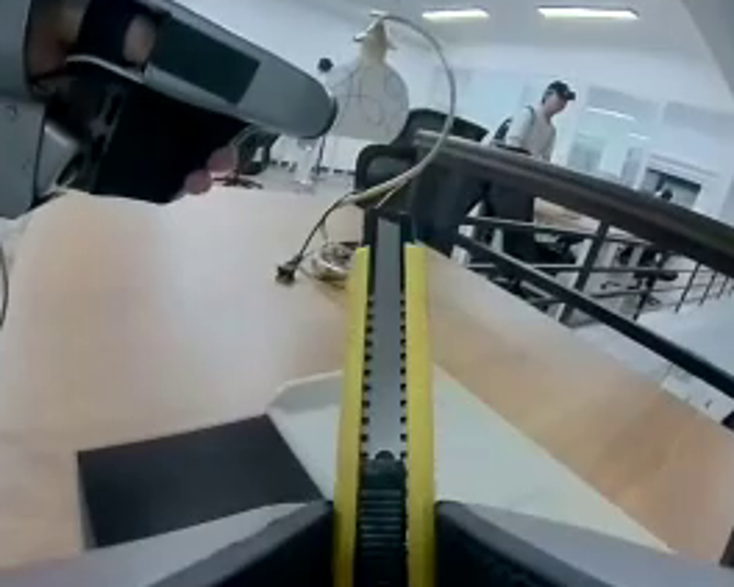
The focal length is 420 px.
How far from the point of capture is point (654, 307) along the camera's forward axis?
10.111 ft

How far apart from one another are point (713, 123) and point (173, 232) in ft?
15.487

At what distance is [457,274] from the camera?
0.825 m

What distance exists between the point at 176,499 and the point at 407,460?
14.2 cm

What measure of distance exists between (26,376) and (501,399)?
46.8 centimetres

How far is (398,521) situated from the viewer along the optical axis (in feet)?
0.322

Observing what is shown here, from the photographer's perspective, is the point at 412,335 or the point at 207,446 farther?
the point at 207,446

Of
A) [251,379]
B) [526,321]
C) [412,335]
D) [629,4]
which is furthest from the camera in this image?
[629,4]

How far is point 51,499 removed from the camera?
219 millimetres

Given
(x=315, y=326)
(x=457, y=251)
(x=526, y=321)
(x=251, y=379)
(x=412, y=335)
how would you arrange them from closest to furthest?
(x=412, y=335)
(x=251, y=379)
(x=315, y=326)
(x=526, y=321)
(x=457, y=251)

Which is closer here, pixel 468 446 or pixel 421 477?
pixel 421 477

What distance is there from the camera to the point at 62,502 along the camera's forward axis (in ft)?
0.721

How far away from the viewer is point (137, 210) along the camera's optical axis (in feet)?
2.473

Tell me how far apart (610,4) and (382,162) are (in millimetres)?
3883

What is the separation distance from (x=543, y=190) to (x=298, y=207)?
569 mm

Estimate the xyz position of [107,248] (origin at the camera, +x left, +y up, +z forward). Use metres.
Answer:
(0.385, 0.066, 0.571)

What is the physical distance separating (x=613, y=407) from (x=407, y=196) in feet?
2.782

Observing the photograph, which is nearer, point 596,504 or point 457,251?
point 596,504

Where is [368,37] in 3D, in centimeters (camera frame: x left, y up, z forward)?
(0.1, 36.5, 54.6)

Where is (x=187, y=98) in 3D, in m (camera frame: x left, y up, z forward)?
(0.068, 0.073, 0.145)

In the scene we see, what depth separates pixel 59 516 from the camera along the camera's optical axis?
0.692 feet

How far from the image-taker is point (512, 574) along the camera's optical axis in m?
0.066

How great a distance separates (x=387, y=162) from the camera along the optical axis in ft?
4.080
